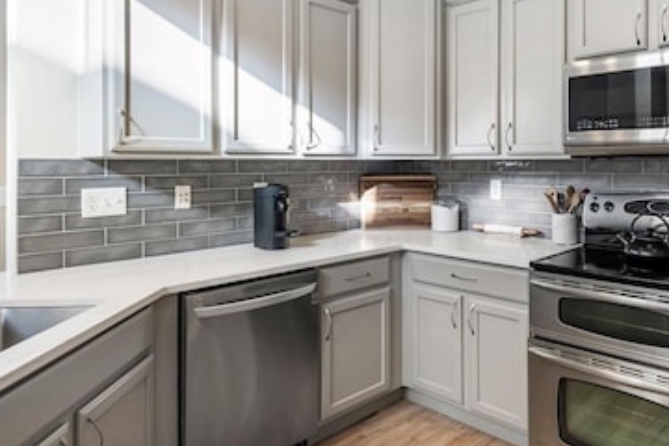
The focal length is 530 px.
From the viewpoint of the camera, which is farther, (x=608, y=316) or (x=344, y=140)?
(x=344, y=140)

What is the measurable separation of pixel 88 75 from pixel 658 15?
7.97 feet

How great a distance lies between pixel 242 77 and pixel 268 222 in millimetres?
711

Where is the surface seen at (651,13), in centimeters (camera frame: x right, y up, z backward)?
(138, 91, -202)

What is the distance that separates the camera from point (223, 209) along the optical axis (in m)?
2.89

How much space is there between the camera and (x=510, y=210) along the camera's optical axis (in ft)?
9.94

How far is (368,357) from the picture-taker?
9.05 ft

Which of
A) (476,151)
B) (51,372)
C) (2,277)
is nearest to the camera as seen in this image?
(51,372)

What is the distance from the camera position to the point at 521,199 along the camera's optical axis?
297 centimetres

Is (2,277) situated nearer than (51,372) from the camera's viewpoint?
No

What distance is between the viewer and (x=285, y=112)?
8.92ft

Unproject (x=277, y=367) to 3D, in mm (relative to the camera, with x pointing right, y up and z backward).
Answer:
(-216, -593, -2386)

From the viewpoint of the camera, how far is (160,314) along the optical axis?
210cm

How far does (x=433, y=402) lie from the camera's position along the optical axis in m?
2.87

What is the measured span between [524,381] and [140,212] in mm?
1912

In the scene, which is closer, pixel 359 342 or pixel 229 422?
pixel 229 422

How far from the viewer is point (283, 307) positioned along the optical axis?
236 cm

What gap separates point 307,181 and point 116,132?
124 centimetres

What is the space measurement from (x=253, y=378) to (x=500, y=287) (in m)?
1.13

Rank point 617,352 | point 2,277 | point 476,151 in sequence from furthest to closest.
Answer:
1. point 476,151
2. point 2,277
3. point 617,352

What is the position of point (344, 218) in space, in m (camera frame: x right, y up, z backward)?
(0.09, 0.04, -3.45)

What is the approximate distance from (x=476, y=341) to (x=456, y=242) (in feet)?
1.77

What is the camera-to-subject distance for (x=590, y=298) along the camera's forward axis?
6.61 feet
